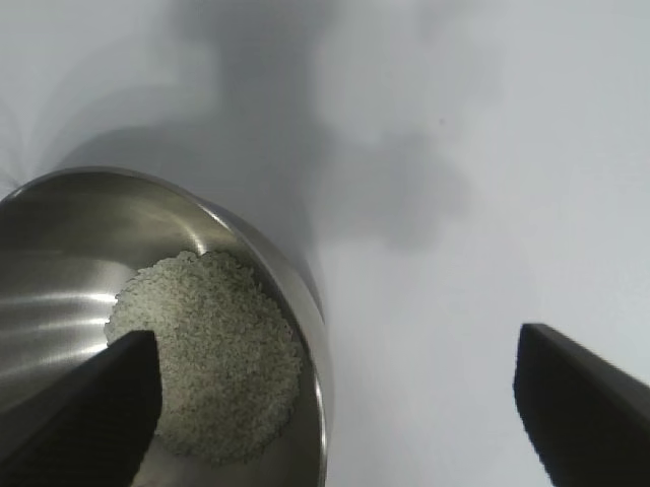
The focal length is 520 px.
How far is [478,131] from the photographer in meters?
0.252

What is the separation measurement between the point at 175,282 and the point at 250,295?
4.2 centimetres

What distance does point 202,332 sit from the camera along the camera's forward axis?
270 millimetres

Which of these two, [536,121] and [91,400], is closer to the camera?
[91,400]

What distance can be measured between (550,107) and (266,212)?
15.0 centimetres

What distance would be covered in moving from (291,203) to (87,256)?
0.105 m

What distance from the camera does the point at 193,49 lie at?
0.958ft

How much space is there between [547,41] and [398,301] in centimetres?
14.2

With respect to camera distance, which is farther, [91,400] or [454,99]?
[454,99]

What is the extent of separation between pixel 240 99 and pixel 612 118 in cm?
18.4

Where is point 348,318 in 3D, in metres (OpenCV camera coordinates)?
(0.011, 0.045, 0.271)

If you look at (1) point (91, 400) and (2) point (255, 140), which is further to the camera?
(2) point (255, 140)

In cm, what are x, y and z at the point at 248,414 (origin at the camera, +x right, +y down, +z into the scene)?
(-4.0, 9.2, 26.4)

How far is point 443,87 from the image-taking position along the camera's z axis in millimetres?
256

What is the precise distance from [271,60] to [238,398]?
0.178 metres

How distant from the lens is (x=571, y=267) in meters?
0.242

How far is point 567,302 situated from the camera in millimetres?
243

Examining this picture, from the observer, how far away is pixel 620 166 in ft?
0.774

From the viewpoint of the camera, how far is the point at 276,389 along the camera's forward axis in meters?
0.261

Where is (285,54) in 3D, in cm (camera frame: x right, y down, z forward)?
(-2.3, -9.5, 27.7)

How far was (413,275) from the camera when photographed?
262 millimetres
